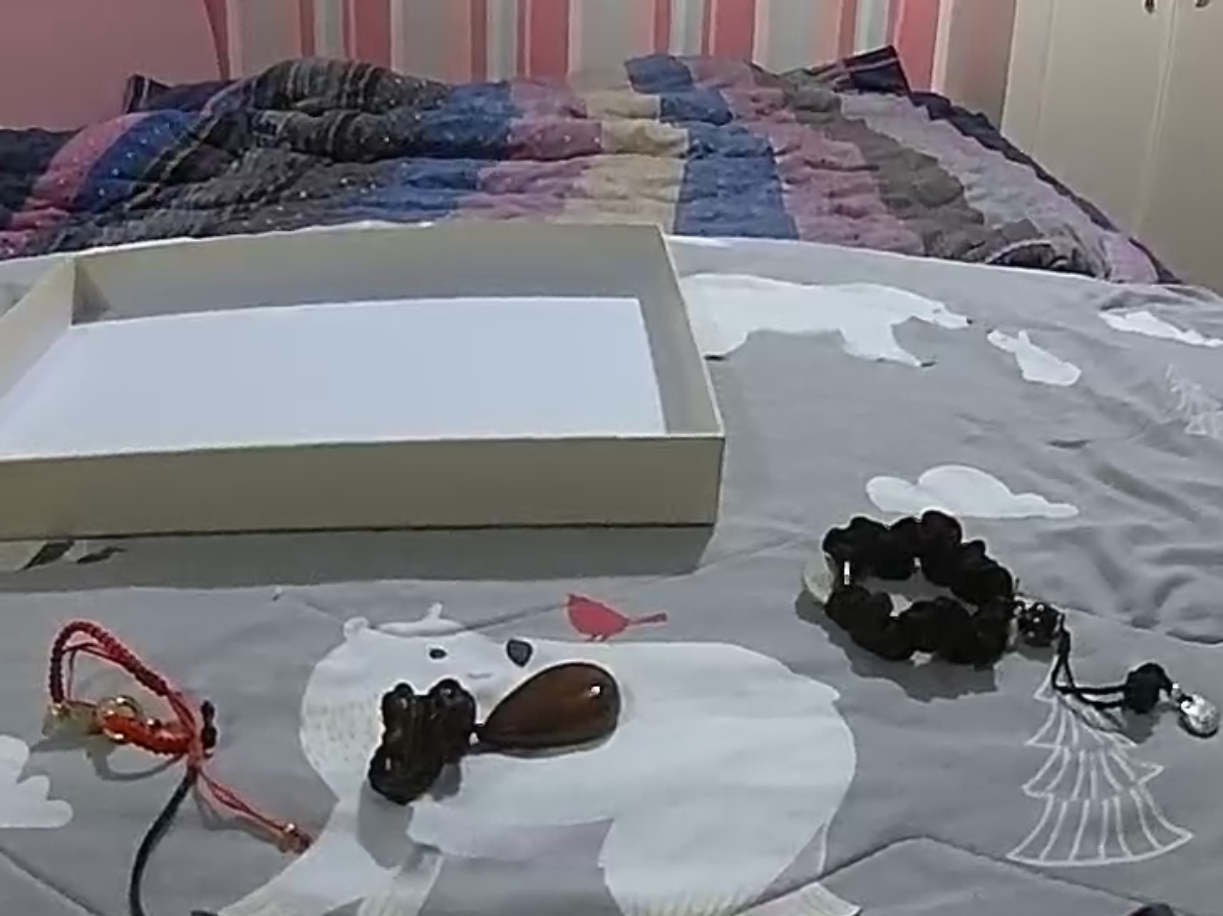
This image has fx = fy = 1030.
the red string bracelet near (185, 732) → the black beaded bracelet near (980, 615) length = 22.9 cm
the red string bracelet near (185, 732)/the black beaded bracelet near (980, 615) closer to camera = the red string bracelet
